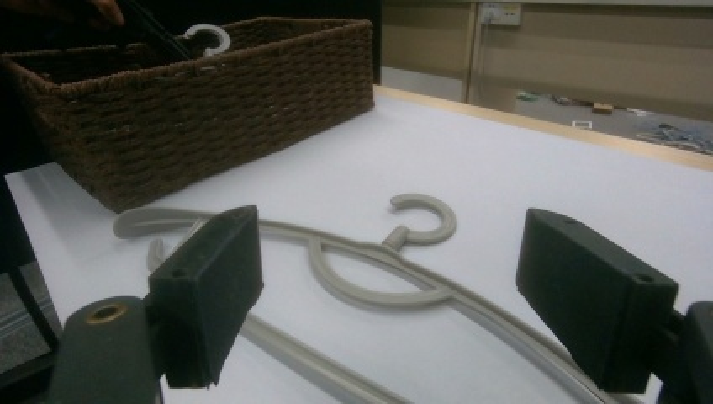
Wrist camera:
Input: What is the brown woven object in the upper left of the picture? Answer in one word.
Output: Basket
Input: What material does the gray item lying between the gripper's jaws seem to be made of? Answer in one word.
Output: Plastic
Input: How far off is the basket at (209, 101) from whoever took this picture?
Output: ~0.379 m
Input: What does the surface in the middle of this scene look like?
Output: It is a flat, white tabletop with a light wood-coloured edge.
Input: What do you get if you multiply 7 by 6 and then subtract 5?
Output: Multiplying 7 by 6 gives 42, and subtracting 5 leaves 37.
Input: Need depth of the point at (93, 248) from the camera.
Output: ~0.317 m
